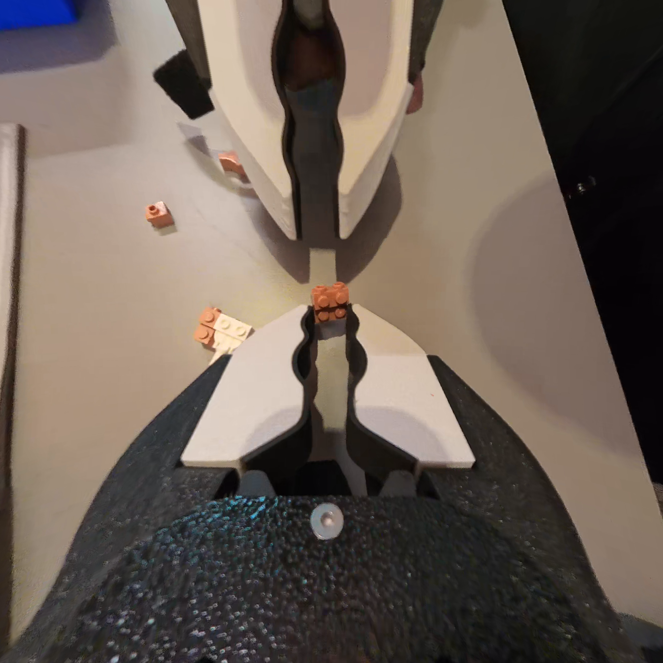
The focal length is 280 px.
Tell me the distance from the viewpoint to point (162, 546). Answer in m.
About 0.046 meters.
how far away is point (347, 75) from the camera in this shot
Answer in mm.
The camera is 93 millimeters from point (347, 75).
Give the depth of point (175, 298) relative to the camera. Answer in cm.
About 14.7 centimeters.
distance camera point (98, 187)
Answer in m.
0.154 meters or so.
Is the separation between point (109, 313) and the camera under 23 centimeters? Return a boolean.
True
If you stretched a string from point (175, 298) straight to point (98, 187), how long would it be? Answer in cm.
Just about 7.8 centimeters.
